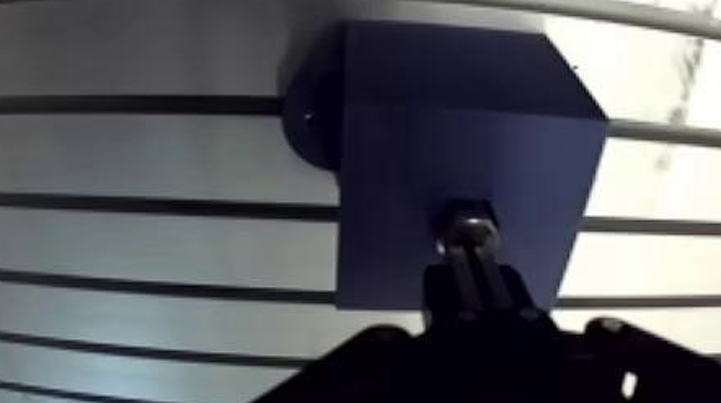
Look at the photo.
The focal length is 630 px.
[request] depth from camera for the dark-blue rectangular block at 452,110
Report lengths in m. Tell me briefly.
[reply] Roughly 0.164 m from the viewpoint.
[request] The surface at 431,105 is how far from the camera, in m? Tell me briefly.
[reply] The depth is 0.165 m.
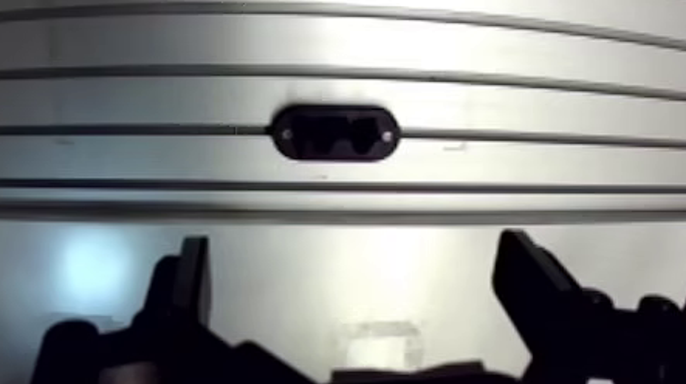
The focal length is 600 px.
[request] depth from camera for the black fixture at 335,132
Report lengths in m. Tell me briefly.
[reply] Roughly 0.475 m from the viewpoint.
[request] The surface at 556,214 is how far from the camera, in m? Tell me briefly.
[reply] The depth is 0.553 m.
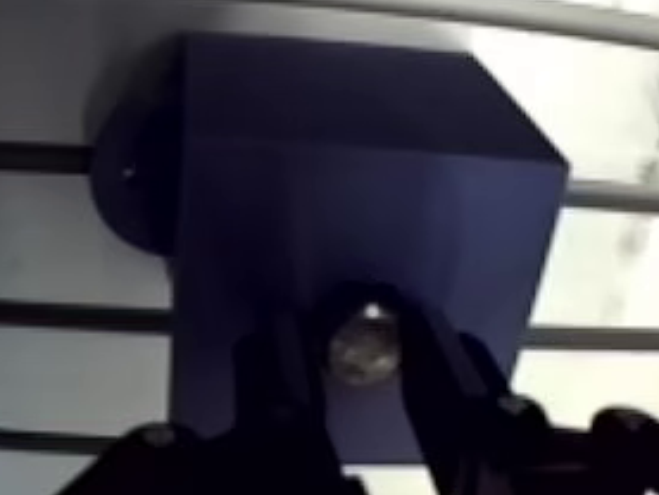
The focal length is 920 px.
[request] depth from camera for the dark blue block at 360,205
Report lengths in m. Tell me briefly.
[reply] Roughly 0.172 m from the viewpoint.
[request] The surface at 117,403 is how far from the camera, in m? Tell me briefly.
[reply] The depth is 0.274 m.
